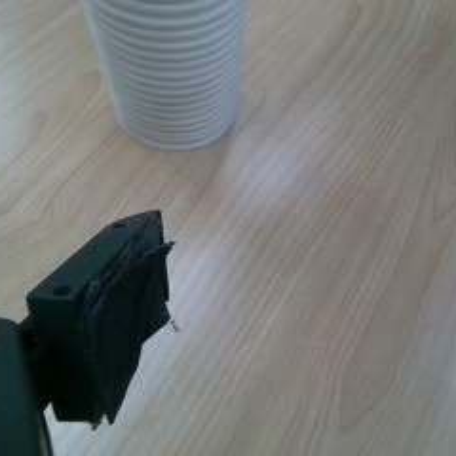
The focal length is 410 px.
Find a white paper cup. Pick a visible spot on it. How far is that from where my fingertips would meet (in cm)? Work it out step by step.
Where the fingertips would meet: pixel (326, 251), depth ≈ 11.2 cm
White paper cup: pixel (166, 42), depth ≈ 17.1 cm
Ahead = object depth − fingertip depth = 17.1 − 11.2 = 5.9 cm
Right of the fingertips ≈ -6.1 cm
Down from the fingertips ≈ -8.4 cm
Straight-line distance = √(ahead² + right² + down²) = √(5.9² + (-6.1)² + (-8.4)²) = 11.9 cm
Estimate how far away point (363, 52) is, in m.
0.299
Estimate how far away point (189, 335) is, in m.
0.188
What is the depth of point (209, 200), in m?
0.222
